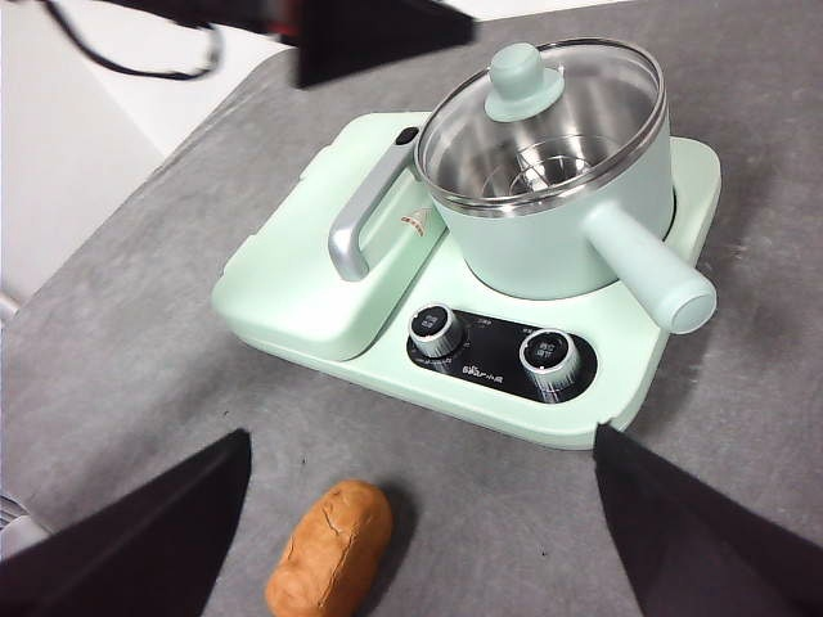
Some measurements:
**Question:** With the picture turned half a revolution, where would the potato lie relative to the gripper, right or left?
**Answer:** right

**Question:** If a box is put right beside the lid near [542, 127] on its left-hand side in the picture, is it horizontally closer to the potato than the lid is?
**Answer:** yes

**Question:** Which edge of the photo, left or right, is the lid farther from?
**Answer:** left

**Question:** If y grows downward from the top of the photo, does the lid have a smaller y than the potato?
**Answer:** yes

